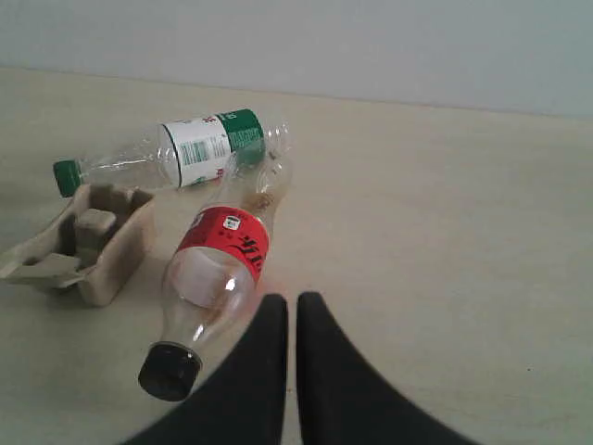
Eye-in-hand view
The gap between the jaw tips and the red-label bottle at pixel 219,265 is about 0.180 m.
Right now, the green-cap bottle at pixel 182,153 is 0.329 m from the gripper tips.
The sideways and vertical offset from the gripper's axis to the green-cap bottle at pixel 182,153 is 0.101 m to the left and 0.031 m down.
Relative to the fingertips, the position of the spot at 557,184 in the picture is higher.
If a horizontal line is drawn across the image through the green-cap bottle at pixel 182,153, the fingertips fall below it.
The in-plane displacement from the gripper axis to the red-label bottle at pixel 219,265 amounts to 0.047 m to the left and 0.068 m down.
